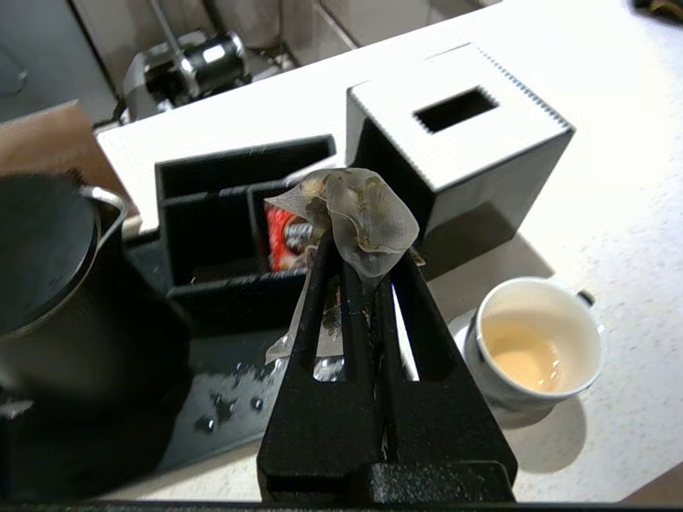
Question: Check whether the spot at [469, 225] lies at a greater depth than the spot at [586, 138].
Answer: No.

Question: Check whether the spot at [553, 374] lies at a greater depth than the spot at [27, 199].
Answer: Yes.

Question: Check whether the spot at [173, 80] lies at a greater depth than the spot at [661, 466].
Answer: Yes.

